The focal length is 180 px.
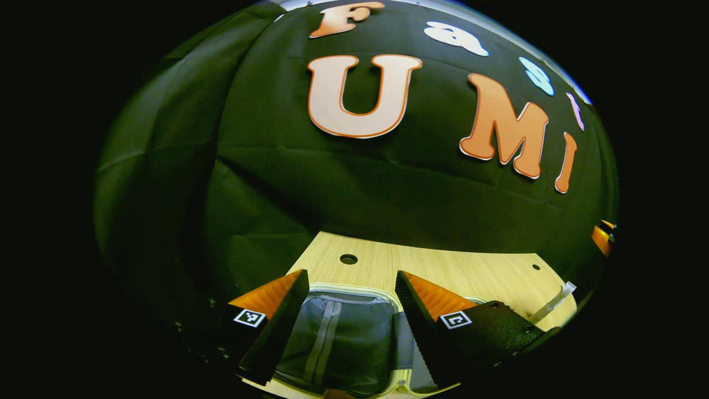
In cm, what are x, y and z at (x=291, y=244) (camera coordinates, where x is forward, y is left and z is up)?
(67.7, 25.7, -18.9)

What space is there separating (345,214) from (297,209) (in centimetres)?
18.5

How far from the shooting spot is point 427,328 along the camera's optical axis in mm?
67

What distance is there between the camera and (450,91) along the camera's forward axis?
0.358 metres

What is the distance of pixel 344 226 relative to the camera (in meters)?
0.637

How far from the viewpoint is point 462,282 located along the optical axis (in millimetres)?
444

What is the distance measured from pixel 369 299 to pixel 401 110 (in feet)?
1.730

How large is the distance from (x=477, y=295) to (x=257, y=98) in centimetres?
102.9

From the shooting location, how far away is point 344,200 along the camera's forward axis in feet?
1.922

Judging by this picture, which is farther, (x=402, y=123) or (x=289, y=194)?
(x=289, y=194)

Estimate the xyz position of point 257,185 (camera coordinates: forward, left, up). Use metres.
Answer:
(0.588, 0.357, 0.079)

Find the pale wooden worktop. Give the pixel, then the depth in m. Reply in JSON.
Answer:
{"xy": [465, 271], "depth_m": 0.496}

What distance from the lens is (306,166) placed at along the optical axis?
1.796ft

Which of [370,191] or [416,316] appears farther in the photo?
[370,191]

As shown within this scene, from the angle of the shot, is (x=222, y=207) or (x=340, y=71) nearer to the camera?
(x=340, y=71)

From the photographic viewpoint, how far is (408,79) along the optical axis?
0.358 metres

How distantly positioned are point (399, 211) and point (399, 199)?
0.050 meters

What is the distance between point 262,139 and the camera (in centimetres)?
51.9

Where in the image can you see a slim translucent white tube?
(553, 301)
